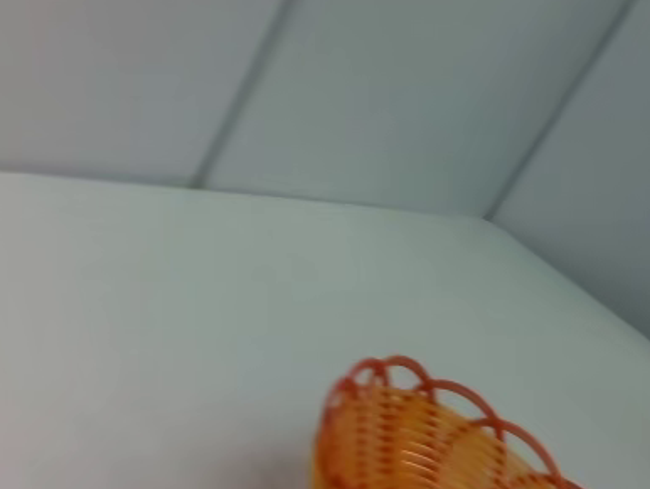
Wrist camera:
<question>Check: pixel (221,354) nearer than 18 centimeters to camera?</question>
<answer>No</answer>
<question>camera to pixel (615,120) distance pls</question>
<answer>It's 0.869 meters away.</answer>
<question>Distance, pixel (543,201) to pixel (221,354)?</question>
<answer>The distance is about 0.533 meters.</answer>
